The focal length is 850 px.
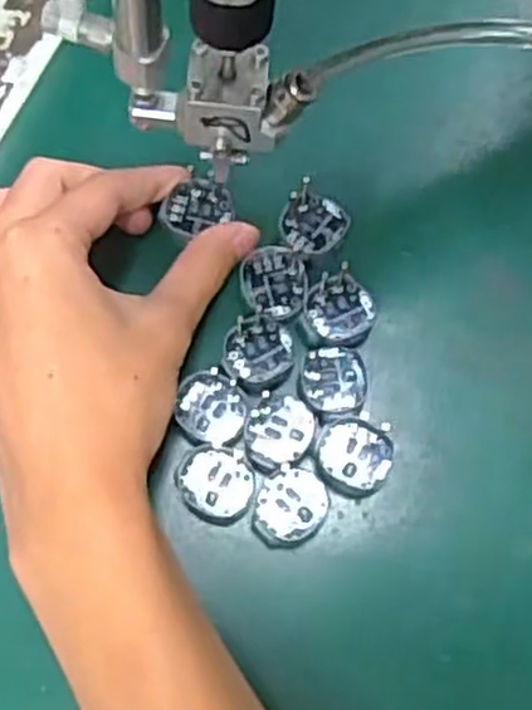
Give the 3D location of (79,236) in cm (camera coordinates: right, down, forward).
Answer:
(-6.3, -3.9, 28.4)

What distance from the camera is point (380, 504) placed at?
30.9 centimetres

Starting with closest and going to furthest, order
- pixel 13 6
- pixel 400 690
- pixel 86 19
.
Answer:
pixel 86 19, pixel 400 690, pixel 13 6

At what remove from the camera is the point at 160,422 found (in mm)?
286

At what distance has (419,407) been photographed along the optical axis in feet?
1.070

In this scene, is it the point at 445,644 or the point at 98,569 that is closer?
the point at 98,569

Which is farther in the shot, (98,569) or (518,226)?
(518,226)

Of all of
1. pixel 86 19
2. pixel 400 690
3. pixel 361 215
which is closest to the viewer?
pixel 86 19

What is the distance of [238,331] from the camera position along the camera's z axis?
12.73 inches

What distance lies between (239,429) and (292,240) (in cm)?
7.8

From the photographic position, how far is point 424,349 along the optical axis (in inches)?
13.15

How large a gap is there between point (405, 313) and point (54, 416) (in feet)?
0.473

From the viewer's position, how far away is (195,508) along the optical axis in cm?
30.2

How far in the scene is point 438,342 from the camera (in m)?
0.336

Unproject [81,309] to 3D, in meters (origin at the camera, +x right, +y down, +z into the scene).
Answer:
(-0.061, -0.015, 0.277)

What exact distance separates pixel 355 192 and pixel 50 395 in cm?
15.5

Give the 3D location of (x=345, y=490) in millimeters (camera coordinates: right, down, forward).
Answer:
(28, 49, 306)

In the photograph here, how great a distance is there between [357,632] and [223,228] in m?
0.157

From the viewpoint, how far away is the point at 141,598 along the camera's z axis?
25.4 centimetres

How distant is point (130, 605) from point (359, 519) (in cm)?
9.3

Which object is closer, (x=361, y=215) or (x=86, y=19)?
(x=86, y=19)

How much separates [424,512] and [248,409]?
2.92 inches

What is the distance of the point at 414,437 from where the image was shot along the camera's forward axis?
12.60 inches
